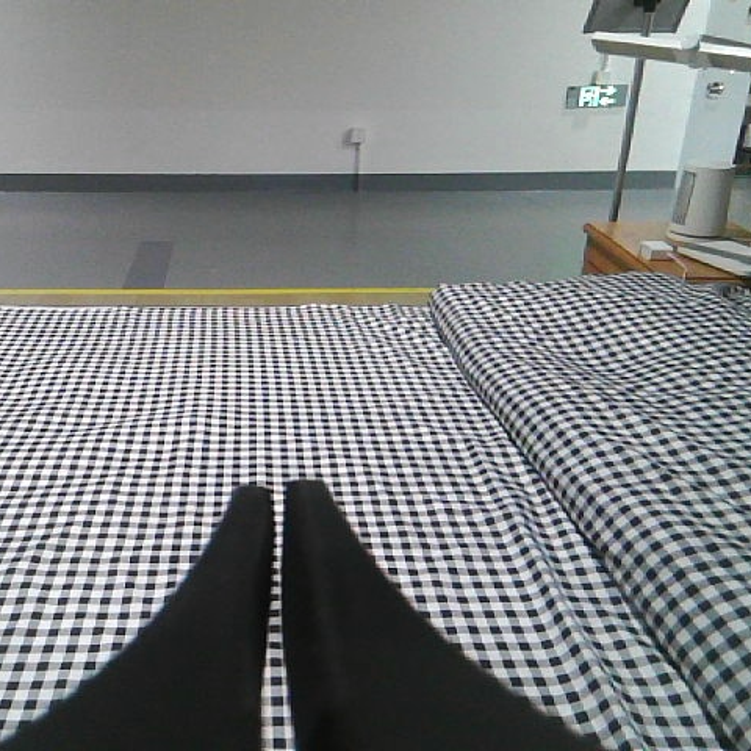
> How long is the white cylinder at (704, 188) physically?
Around 17 cm.
